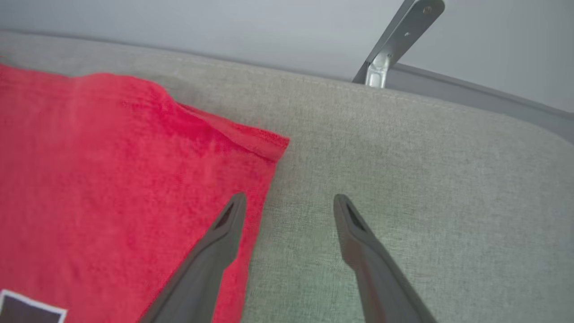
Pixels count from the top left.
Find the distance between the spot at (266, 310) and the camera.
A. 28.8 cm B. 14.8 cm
B
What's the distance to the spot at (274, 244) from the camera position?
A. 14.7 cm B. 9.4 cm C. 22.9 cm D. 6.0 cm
A
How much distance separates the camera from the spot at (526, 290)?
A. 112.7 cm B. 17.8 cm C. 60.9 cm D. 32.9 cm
B
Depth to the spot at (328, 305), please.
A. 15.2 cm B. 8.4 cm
A
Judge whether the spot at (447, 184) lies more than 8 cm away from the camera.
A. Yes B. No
A
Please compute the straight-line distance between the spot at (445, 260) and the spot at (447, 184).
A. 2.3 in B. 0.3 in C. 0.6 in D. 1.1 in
A
